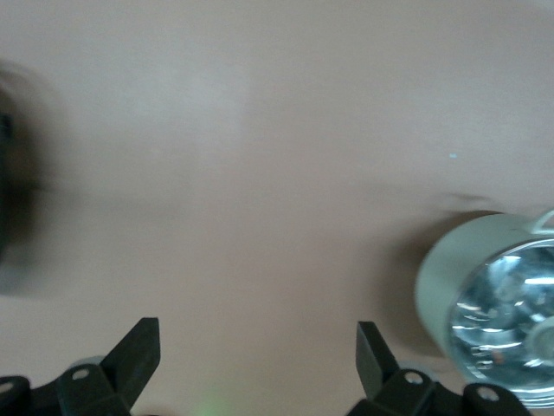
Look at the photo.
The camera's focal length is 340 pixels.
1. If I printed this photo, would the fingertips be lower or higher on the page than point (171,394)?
In the photo, the fingertips appear higher than point (171,394).
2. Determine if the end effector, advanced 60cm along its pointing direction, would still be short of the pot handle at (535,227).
no
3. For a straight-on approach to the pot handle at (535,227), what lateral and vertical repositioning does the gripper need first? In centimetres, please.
33.3cm to the right and 2.0cm up in the gripper's own frame.
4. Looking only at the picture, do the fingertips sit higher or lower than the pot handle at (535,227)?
In the picture, the fingertips appear lower than the pot handle at (535,227).
